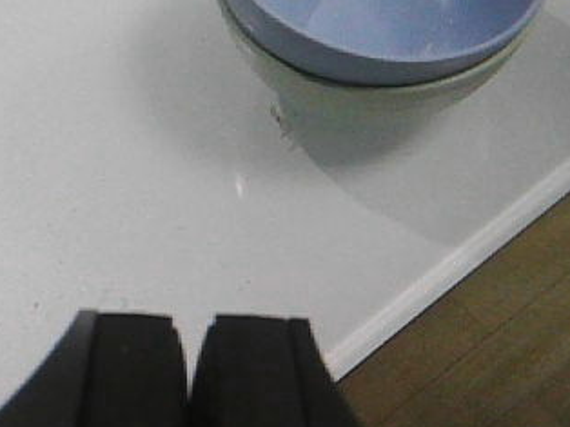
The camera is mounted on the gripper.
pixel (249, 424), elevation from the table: 23.8 cm.
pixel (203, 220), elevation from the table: 0.0 cm.
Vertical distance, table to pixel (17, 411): 24.1 cm.
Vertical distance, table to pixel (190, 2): 0.0 cm.
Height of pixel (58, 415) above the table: 24.2 cm.
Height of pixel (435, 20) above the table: 1.8 cm.
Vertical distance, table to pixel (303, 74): 6.0 cm.
